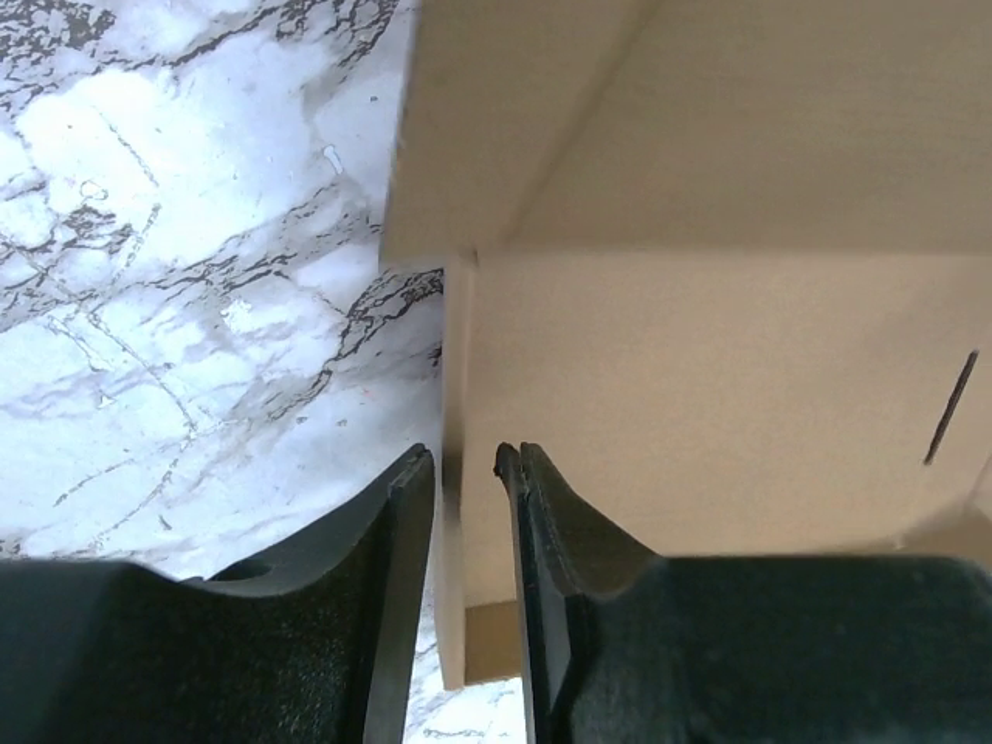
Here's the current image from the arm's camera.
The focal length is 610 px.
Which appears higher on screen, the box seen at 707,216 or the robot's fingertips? The box seen at 707,216
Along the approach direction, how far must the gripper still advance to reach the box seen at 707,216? About 6.3cm
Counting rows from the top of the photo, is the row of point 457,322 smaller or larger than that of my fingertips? Smaller
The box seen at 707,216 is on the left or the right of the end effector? Right
